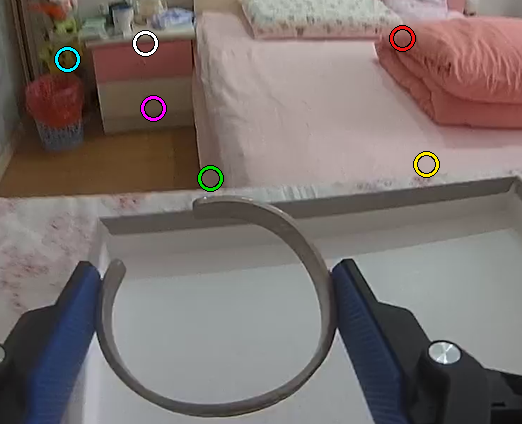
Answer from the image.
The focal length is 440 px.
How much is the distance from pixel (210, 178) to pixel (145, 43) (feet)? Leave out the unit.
2.7
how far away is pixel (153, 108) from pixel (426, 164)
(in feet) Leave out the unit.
4.2
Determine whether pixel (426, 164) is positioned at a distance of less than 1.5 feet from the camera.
no
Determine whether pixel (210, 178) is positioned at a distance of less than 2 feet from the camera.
no
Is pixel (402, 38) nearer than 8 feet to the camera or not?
yes
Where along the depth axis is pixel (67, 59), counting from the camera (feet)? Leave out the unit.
5.7
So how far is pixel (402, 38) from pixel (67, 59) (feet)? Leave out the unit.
4.7
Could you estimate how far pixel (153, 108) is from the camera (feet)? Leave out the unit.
6.1
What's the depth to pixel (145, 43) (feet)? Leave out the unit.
5.5
